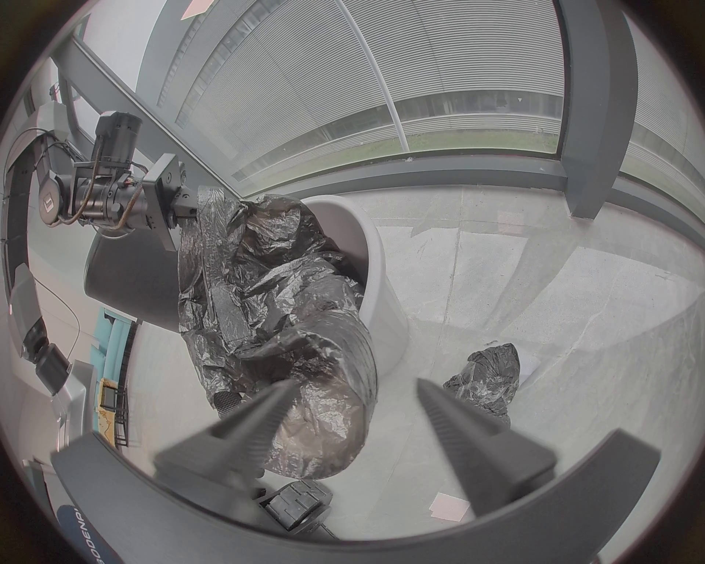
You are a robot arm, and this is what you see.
Operator: Range to point (429, 304)?
A: 5.9 cm
B: 33.1 cm
C: 10.5 cm
D: 18.6 cm
Robot: B
Operator: Checking: how far is point (424, 307) from my camera right now?
A: 54.5 cm
B: 33.3 cm
Robot: B
Operator: what is distance of point (328, 178) to the camera
A: 30.3 cm
B: 60.0 cm
C: 234.6 cm
D: 118.6 cm
Robot: B
Operator: Give me the range from the camera to point (381, 411).
A: 28.9 cm
B: 15.6 cm
Robot: A
Operator: What is the direct line distance between point (274, 166) and point (381, 411)?
A: 89.1 cm
B: 54.8 cm
Robot: A
Operator: Is point (431, 252) more distant from the camera than 20 cm?
A: No
B: Yes
Robot: B
Operator: Need depth of point (376, 191) from the camera.
A: 52.6 cm
B: 111.2 cm
Robot: A
Operator: Could you estimate how far point (274, 166) is from the camera?
A: 102.6 cm
B: 68.5 cm
C: 30.5 cm
D: 45.7 cm
Robot: B
